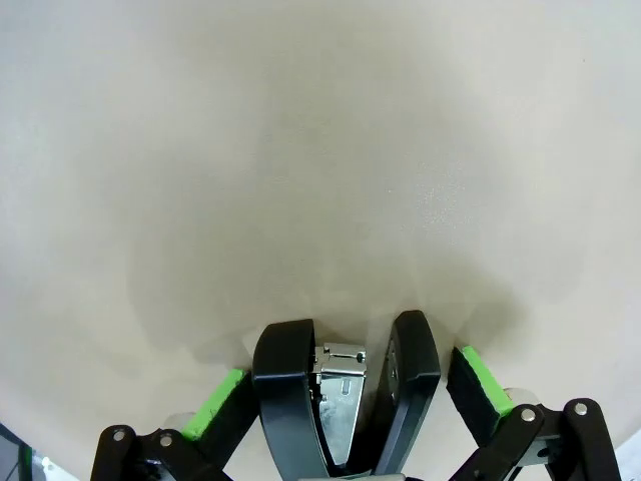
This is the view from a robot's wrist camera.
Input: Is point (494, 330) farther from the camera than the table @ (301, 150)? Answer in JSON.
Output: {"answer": true}
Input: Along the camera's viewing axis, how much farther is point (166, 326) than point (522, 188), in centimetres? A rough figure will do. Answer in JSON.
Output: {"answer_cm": 2}
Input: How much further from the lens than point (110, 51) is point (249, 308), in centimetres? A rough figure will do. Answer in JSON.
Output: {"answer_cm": 4}
